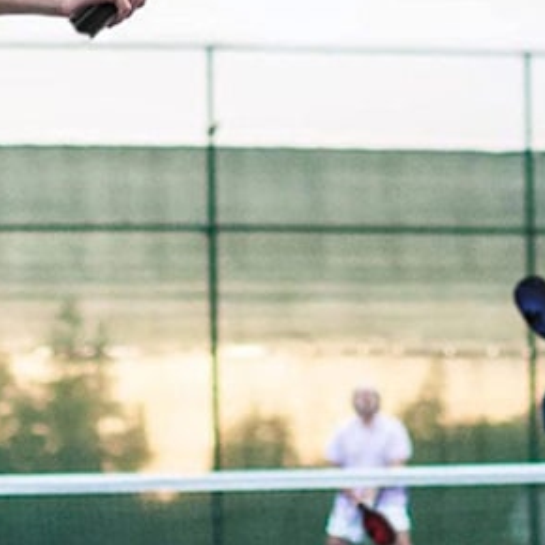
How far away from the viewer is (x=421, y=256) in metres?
16.5

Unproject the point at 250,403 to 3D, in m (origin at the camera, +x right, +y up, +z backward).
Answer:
(-0.12, -0.75, -15.81)

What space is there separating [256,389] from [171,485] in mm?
5901

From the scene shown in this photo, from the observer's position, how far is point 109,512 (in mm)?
15364

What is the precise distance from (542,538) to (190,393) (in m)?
2.17

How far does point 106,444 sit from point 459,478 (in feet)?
18.9

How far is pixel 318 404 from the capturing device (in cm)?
1587

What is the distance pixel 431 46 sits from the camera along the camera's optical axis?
1658 cm

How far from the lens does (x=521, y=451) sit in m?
16.2

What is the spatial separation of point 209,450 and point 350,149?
6.62 ft

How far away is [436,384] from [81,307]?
2138 millimetres

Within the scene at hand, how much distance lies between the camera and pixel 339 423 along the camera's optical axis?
15.8 meters

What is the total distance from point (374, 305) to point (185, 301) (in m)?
1.17

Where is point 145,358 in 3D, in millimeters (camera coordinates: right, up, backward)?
(-722, -487, -15726)

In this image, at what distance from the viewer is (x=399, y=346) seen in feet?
53.2

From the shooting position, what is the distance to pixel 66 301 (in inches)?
621

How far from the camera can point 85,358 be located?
51.5 ft

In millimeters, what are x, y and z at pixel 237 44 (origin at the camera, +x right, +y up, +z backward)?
(-205, 1349, -16304)
